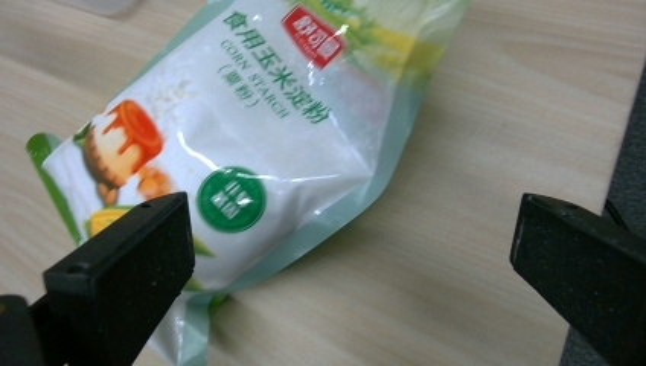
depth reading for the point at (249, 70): 14.8cm.
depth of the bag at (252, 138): 13.5cm.
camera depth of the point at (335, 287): 15.0cm.
